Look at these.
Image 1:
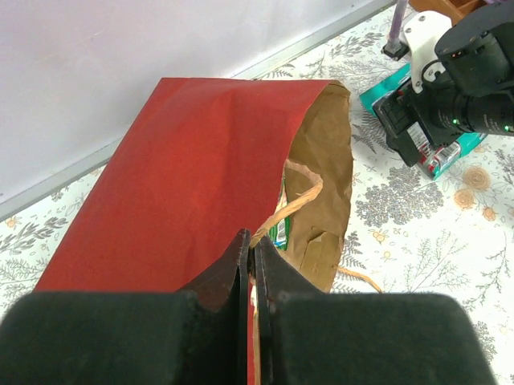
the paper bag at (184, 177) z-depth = 260 millimetres
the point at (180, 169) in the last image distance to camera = 264 millimetres
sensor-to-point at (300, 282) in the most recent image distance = 85 millimetres
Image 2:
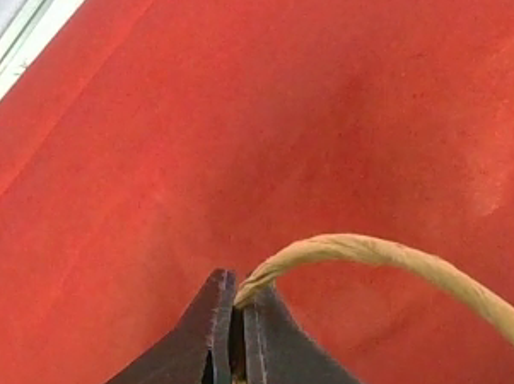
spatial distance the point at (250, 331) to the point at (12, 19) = 411 millimetres
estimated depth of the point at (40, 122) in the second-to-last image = 401 millimetres
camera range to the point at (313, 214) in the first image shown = 414 millimetres
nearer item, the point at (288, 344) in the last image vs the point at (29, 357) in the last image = the point at (288, 344) in the last image
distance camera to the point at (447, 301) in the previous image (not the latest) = 34 millimetres
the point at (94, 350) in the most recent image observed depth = 256 millimetres
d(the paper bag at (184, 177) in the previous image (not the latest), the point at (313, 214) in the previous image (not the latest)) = 208 millimetres
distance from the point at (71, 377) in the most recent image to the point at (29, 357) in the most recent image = 19 millimetres
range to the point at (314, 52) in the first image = 546 millimetres
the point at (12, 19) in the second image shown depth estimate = 460 millimetres
